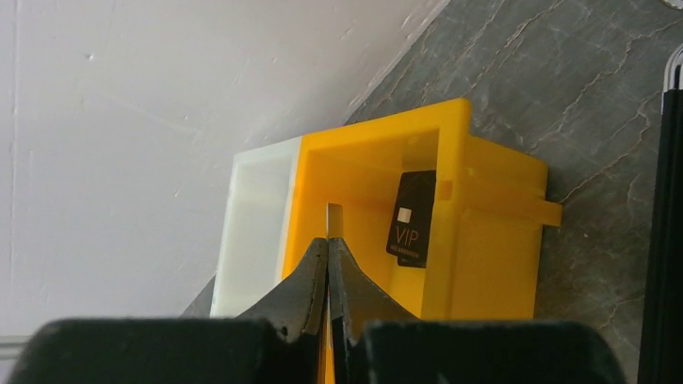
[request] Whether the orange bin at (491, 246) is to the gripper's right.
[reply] yes
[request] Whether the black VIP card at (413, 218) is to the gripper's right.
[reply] yes
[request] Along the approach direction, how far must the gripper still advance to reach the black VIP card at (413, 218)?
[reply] 68 millimetres
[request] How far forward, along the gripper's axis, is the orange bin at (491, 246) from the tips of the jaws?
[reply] 6 millimetres
